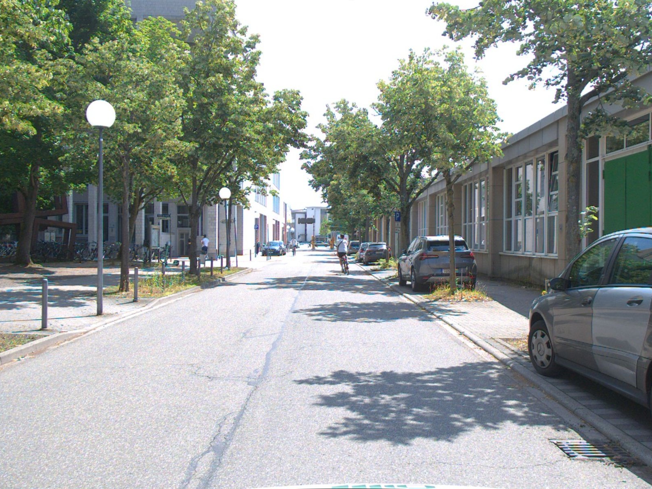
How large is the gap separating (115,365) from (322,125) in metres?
17.3

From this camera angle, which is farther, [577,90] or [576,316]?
[577,90]

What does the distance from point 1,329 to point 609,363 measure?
943 centimetres

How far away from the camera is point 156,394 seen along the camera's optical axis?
6.68 meters

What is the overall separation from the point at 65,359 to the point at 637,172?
1204cm

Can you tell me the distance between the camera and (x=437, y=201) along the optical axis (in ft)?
132

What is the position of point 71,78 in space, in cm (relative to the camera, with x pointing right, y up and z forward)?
(-627, 390, 1640)

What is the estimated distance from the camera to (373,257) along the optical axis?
43.3 metres

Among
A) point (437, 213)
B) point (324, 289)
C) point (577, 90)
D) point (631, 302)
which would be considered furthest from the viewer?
point (437, 213)

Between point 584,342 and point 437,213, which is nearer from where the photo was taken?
point 584,342

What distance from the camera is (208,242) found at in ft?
164

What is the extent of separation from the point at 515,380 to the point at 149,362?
4.52 m

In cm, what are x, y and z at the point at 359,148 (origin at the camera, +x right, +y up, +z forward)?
(126, 345, 2465)

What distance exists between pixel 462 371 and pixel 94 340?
5860 millimetres

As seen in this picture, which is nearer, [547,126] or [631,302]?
[631,302]

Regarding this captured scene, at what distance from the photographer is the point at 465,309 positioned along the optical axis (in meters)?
14.7

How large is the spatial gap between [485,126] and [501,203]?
26.9 feet

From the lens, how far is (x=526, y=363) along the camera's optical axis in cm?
804

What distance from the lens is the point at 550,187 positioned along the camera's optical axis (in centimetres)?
2007

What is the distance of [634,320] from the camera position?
5.36 m

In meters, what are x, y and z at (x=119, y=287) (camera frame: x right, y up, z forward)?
(-6.38, -1.24, 20.54)

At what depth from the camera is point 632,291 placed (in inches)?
215

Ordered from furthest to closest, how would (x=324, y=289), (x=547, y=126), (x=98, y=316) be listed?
(x=324, y=289) → (x=547, y=126) → (x=98, y=316)
